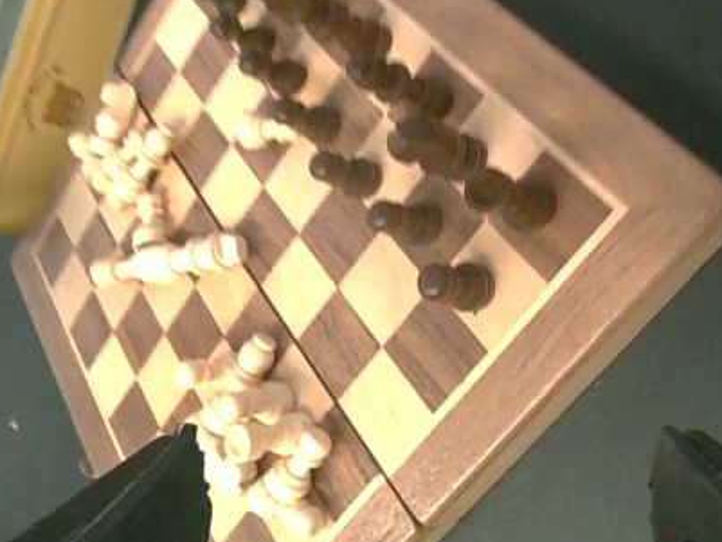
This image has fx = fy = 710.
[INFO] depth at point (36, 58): 15.8 inches
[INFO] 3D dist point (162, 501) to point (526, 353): 6.0 inches
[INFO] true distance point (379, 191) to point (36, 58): 10.0 inches
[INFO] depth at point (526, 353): 8.5 inches
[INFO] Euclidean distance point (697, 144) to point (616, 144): 1.2 inches
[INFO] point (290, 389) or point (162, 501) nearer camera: point (162, 501)
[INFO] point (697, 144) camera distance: 8.3 inches
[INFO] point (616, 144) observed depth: 8.0 inches
